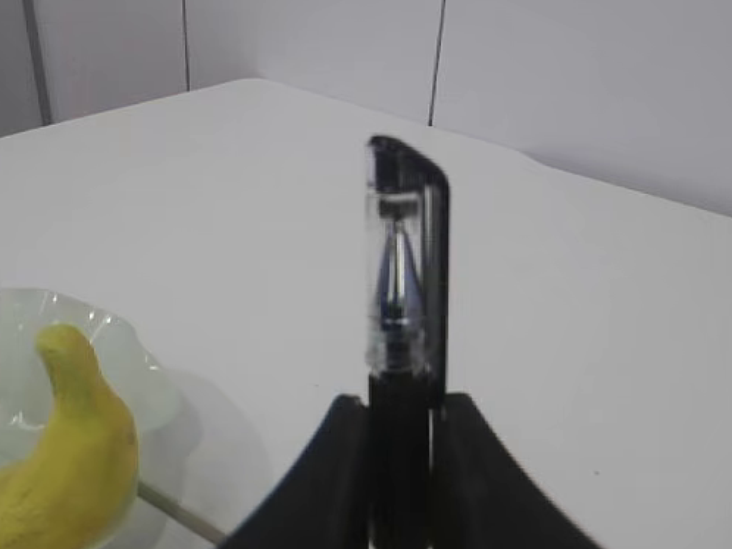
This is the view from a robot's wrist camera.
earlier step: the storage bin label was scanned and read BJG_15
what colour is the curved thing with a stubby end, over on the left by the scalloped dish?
yellow
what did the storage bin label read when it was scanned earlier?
the storage bin label read BJG_15.
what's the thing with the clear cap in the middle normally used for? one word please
writing
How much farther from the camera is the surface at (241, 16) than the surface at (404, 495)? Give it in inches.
35.5 inches
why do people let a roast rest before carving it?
to keep the juices in
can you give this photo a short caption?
capped pen above a white table
